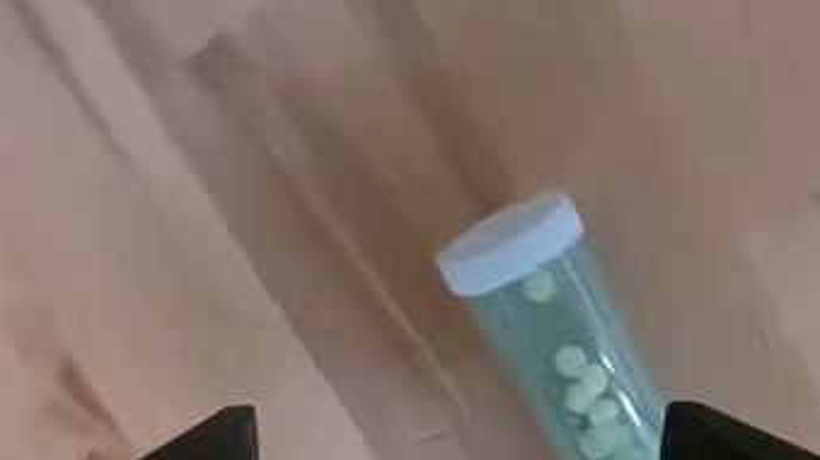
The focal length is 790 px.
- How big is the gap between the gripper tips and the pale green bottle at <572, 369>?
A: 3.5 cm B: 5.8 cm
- B
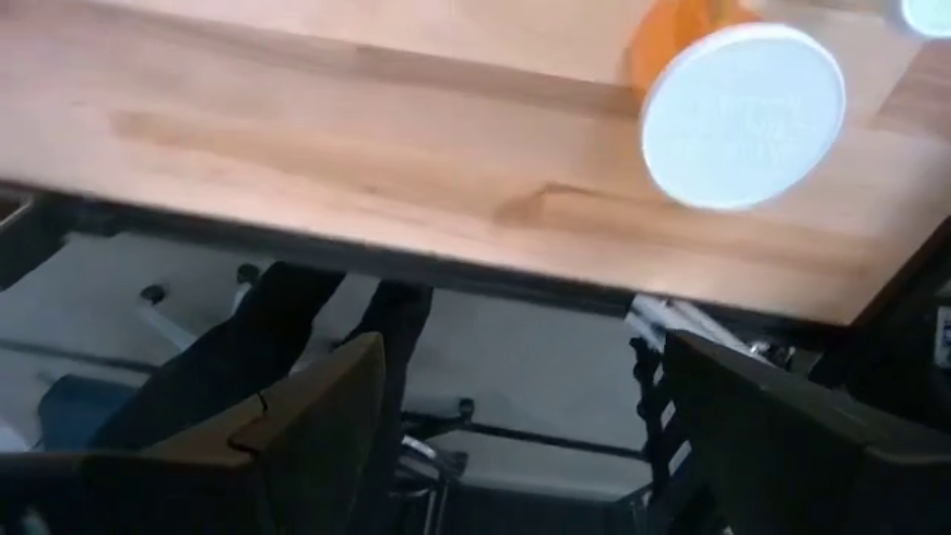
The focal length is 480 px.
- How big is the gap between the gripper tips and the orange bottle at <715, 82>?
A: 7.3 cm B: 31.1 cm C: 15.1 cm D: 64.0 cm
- A
